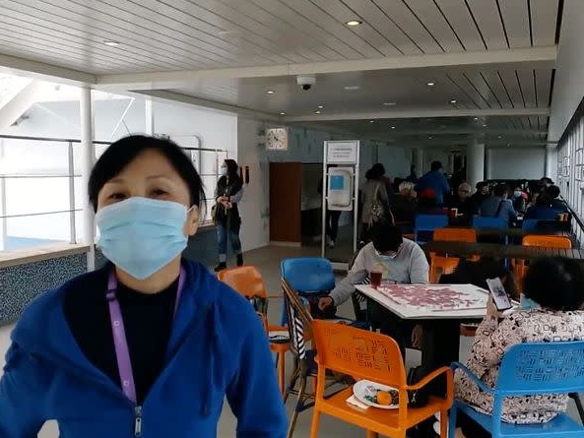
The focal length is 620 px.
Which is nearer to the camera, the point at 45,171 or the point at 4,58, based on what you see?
the point at 4,58

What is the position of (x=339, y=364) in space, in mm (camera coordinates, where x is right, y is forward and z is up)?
(207, 2726, -642)

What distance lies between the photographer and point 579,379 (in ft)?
8.39

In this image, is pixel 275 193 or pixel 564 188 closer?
pixel 275 193

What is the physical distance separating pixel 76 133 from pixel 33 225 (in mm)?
2841

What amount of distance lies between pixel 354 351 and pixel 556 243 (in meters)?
3.85

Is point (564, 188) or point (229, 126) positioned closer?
point (229, 126)

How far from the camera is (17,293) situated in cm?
596

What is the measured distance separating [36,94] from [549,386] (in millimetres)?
8310

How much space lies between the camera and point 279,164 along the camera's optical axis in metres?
11.6

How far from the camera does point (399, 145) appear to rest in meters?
23.4

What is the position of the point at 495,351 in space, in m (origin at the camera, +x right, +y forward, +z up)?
(0.83, 2.56, -0.54)

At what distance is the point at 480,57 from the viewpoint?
5630mm

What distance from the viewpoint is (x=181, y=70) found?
6.54 metres

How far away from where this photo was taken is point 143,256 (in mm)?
1233

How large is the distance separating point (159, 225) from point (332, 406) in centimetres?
172

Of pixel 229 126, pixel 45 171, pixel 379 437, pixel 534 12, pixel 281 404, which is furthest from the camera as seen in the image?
pixel 45 171

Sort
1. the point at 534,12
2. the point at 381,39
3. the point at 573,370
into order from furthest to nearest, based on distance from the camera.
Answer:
the point at 381,39
the point at 534,12
the point at 573,370

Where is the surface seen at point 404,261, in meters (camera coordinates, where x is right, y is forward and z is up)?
(0.77, 4.30, -0.29)

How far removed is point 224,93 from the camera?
812 cm

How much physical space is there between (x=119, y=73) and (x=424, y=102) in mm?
5012

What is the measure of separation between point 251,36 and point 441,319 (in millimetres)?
2847

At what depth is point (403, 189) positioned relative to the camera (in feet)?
29.6
